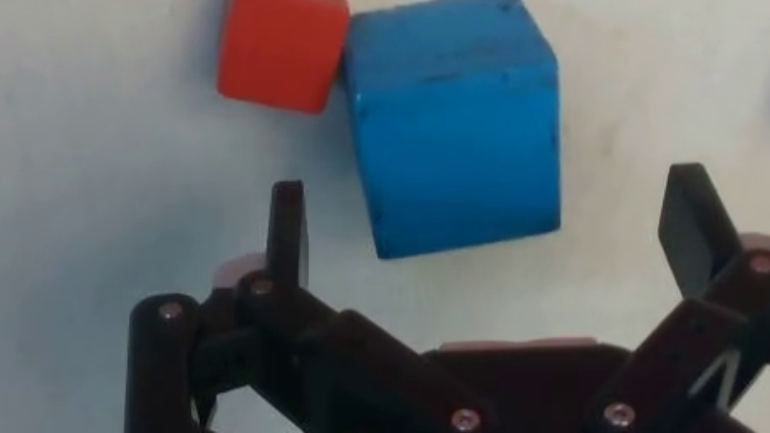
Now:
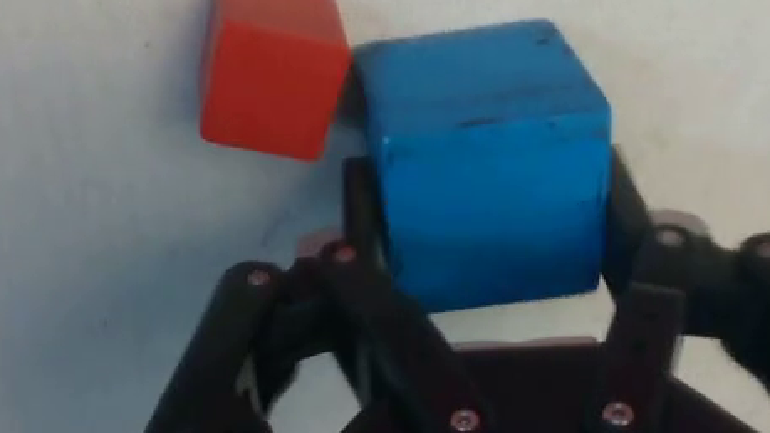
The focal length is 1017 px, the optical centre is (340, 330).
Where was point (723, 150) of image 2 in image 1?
[697, 112]
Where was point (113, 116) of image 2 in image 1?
[142, 77]
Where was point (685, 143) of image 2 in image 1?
[661, 105]
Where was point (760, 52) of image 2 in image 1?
[728, 21]
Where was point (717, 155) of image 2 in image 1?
[691, 117]
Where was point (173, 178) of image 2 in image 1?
[195, 135]
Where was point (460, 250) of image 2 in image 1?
[447, 194]
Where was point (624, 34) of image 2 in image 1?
[603, 4]
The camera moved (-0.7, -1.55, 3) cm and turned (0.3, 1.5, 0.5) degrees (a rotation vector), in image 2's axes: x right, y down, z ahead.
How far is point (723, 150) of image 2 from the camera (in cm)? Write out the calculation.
Match in image 1: (697, 112)
Lens distortion: small
Without the rotation = (697, 112) rotated by (-0.3, -1.5, -0.5) degrees = (665, 116)
Shift in x = 665 - 723 = -58 px
Pixels from centre = 665 - 340 = 325 px
Depth = (focal length * move right - pixels from centre * move ahead) / shift = (1017 * (-0.7) - 325 * 3) / (-58) = (-711.9 - 975) / (-58) = -1686.9 / (-58) = 29.1 cm
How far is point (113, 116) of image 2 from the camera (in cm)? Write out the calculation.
Match in image 1: (142, 77)
Lens distortion: small
Without the rotation = (142, 77) rotated by (-0.3, -1.5, -0.5) degrees = (112, 83)
Shift in y = 83 - 116 = -33 px
Pixels from centre = 83 - 330 = -247 px
Depth = (focal length * move down - pixels from centre * move ahead) / shift = (1017 * (-1.55) - (-247) * 3) / (-33) = (-1576.35 - (-741)) / (-33) = -835.35 / (-33) = 25.3 cm
